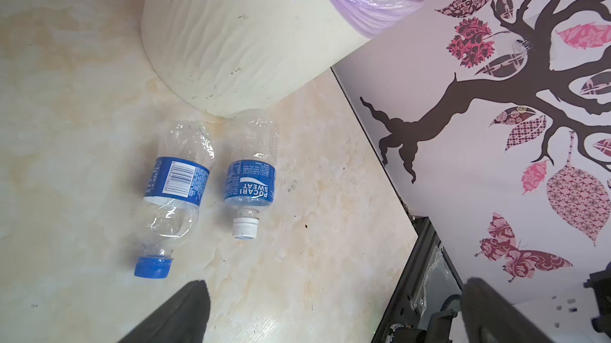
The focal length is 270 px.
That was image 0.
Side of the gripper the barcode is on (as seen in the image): left
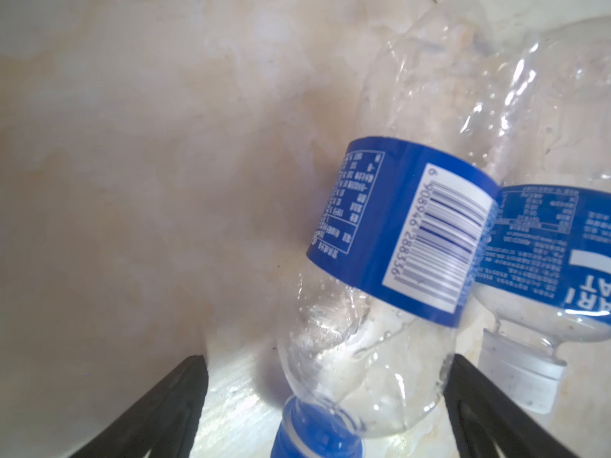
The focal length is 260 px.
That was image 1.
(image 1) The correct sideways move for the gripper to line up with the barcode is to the right.
